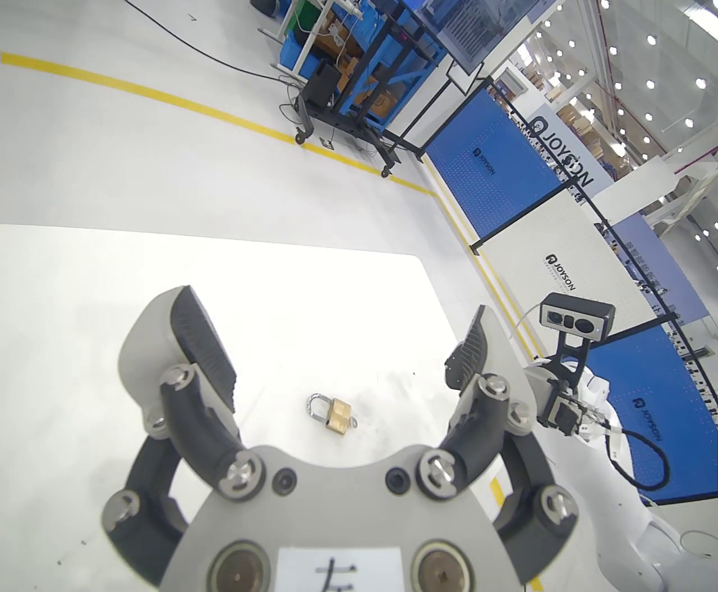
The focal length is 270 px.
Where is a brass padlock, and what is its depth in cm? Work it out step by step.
Location: (337, 420)
Edges: (325, 426), (338, 400)
Apparent span = √((338 - 325)² + (426 - 400)²) = 29 px
Real span ≈ 4.3 cm
Depth = focal length · real span / apparent span = 270 · 4.3 / 29 = 40.0 cm
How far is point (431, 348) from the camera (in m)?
0.645
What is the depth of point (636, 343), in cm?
202.2
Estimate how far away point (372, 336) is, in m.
0.543
